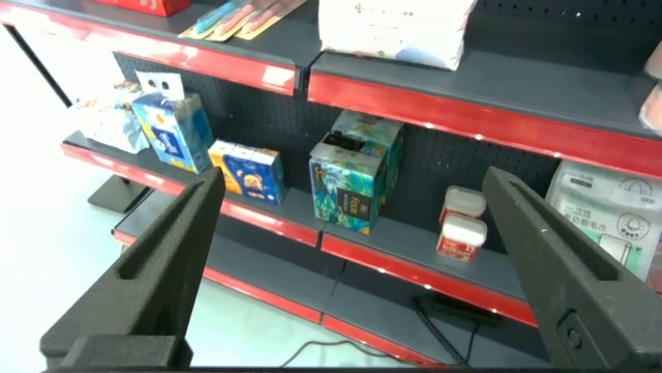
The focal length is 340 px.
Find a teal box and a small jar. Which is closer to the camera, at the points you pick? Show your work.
Teal box: at (173, 120), depth ≈ 73.4 cm
Small jar: at (462, 237), depth ≈ 65.9 cm
Comparison: 65.9 < 73.4
Answer: small jar
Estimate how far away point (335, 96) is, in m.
0.459
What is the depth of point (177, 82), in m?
0.731
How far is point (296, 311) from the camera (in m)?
1.011
